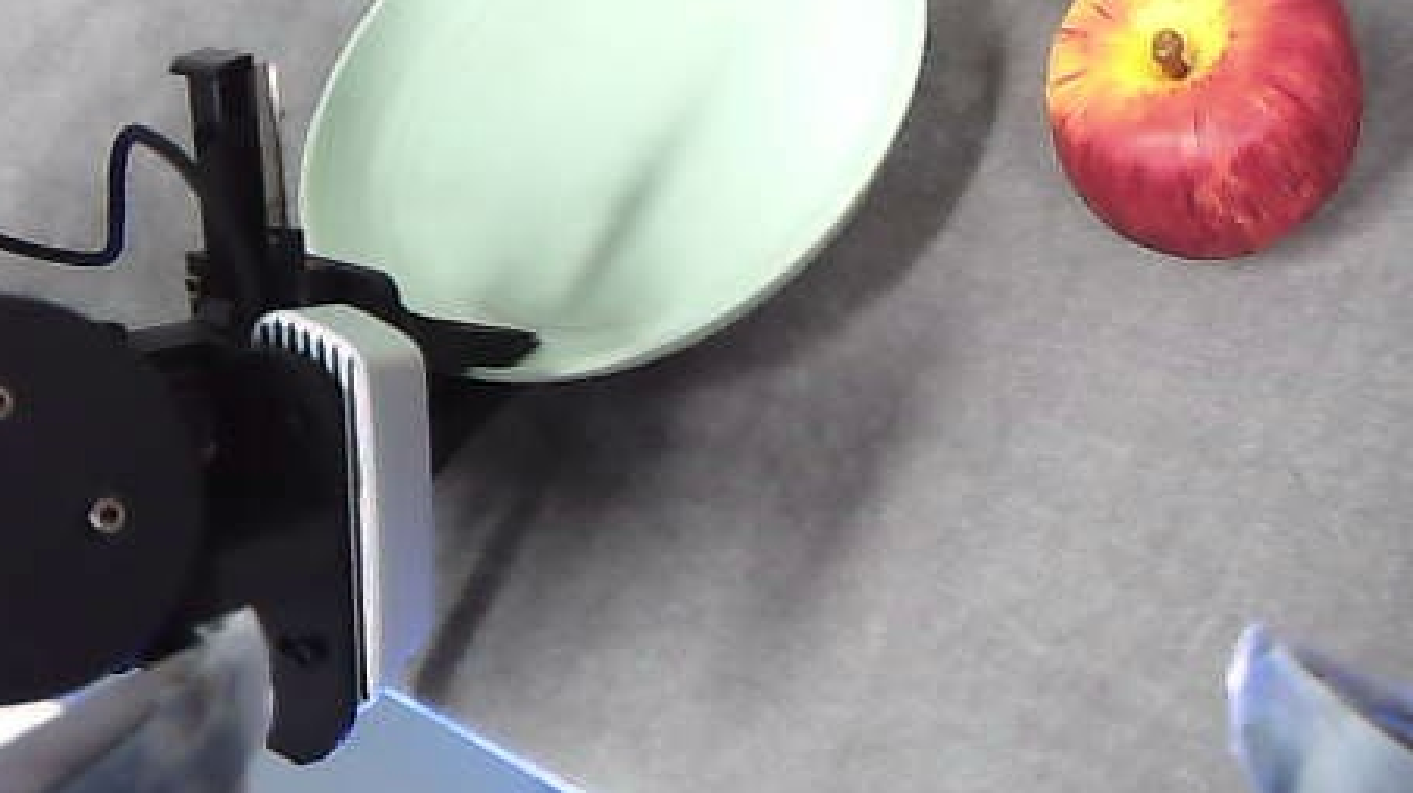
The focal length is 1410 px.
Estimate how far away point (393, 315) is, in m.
0.33
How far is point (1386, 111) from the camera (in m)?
0.35
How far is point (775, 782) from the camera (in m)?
0.35
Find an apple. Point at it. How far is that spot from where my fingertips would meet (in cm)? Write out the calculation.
Where the fingertips would meet: at (759, 666), depth ≈ 13.4 cm
Apple: at (1204, 86), depth ≈ 30.8 cm
Ahead = object depth - fingertip depth = 30.8 - 13.4 = 17.4 cm
Right of the fingertips ≈ 9.7 cm
Down from the fingertips ≈ -9.3 cm
Straight-line distance = sqrt(ahead^2 + right^2 + down^2) = sqrt(17.4^2 + 9.7^2 + (-9.3)^2) = 22.0 cm
